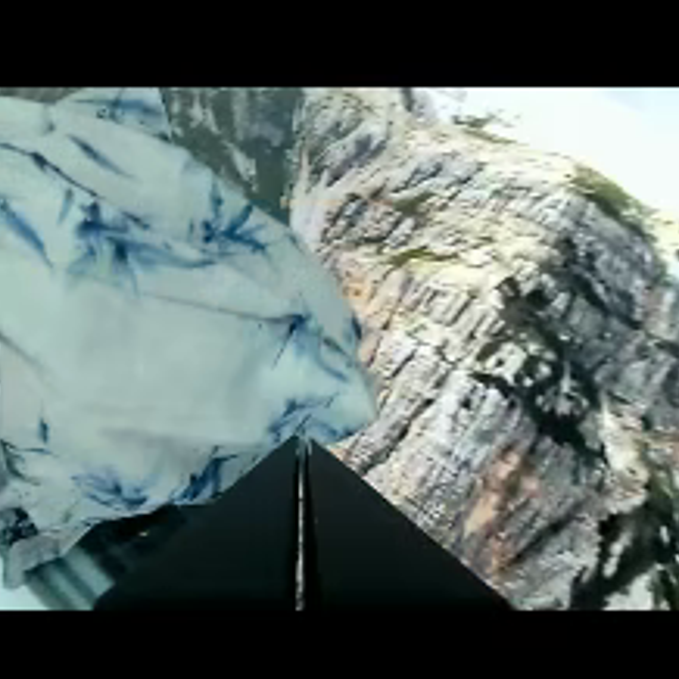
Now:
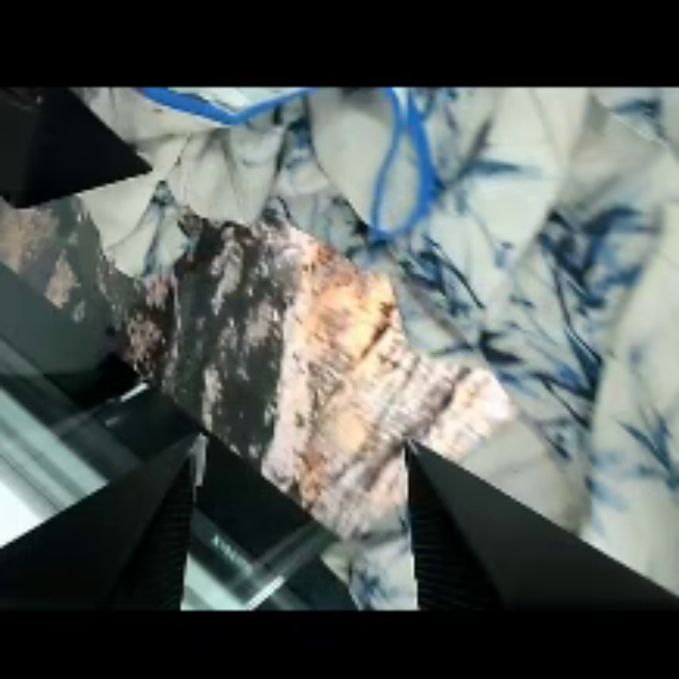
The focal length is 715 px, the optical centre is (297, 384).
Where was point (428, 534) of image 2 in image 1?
on the gripper
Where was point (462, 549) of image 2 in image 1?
on the gripper
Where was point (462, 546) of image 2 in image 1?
on the gripper
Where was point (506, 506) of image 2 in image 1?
on the gripper
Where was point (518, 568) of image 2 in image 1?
on the gripper
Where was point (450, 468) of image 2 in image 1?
on the gripper
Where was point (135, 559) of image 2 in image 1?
on the gripper
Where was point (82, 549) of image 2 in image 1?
on the gripper
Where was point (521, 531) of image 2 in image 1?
on the gripper
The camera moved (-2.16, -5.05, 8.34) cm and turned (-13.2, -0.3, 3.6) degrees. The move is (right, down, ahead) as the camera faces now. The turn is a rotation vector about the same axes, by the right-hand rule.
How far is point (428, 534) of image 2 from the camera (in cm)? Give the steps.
In image 1: it moves with the camera, so can't triangulate
Depth by eye ≈ 13.6 cm
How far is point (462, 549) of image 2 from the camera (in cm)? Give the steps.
In image 1: it moves with the camera, so can't triangulate
Depth by eye ≈ 11.2 cm
